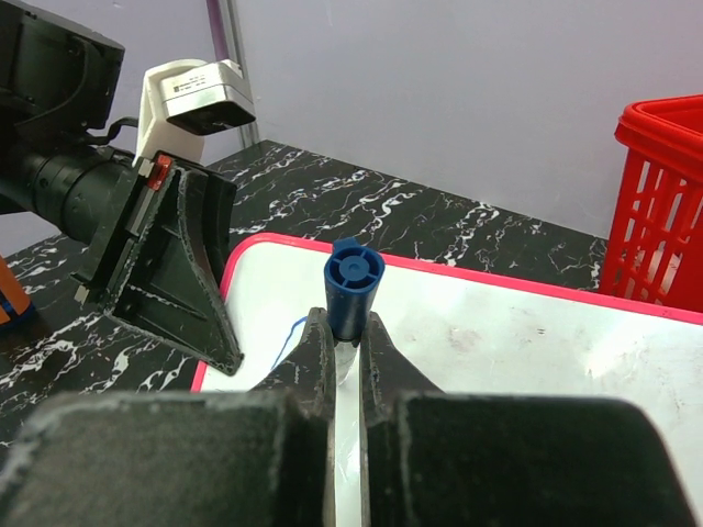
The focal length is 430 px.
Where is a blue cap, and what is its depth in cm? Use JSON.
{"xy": [355, 268], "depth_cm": 8.8}
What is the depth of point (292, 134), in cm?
87.4
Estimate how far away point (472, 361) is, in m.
0.225
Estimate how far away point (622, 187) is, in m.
0.356
